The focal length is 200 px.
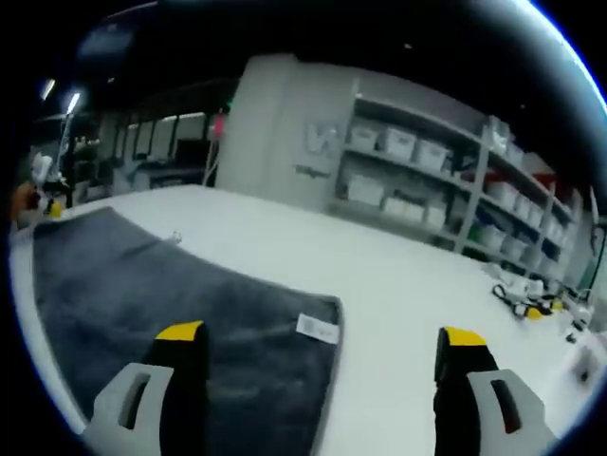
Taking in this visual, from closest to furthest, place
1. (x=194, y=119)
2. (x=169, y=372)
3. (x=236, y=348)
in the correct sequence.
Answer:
(x=169, y=372)
(x=236, y=348)
(x=194, y=119)

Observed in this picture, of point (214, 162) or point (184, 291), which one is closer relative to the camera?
point (184, 291)

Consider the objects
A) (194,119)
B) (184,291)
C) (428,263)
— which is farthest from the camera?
(194,119)

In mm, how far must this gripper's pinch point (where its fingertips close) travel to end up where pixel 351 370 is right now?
113

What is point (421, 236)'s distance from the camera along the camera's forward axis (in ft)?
7.926

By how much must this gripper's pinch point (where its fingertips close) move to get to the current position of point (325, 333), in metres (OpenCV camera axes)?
(0.003, 0.067, 0.111)

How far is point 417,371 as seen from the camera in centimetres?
18.6

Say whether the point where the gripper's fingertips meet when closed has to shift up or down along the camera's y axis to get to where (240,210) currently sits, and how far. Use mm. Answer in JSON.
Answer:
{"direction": "up", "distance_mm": 158}

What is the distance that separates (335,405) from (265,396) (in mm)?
66

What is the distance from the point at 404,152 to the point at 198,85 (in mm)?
4083

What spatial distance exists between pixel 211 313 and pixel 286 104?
2.874 metres

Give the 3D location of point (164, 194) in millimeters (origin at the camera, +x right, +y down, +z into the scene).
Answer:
(-682, -200, 709)

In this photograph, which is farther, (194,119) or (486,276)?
(194,119)

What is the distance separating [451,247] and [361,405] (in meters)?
2.892

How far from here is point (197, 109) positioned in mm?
2852

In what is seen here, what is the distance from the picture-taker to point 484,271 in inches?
25.60

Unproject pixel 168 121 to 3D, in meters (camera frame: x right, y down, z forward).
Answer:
(-3.243, -2.592, 2.985)

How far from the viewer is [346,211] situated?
2551mm

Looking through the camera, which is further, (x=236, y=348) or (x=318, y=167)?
(x=318, y=167)

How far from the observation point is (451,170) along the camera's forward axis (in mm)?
2045

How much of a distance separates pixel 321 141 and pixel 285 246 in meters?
2.272

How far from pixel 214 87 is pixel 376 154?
132.69 inches

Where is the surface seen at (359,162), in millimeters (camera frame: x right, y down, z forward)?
(558, -935, 2332)

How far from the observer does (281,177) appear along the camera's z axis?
8.547 feet

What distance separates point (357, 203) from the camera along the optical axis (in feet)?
7.006

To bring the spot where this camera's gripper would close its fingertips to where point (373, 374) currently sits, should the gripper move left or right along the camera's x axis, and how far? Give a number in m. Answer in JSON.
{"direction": "right", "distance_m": 0.054}

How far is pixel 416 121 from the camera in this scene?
1688 millimetres
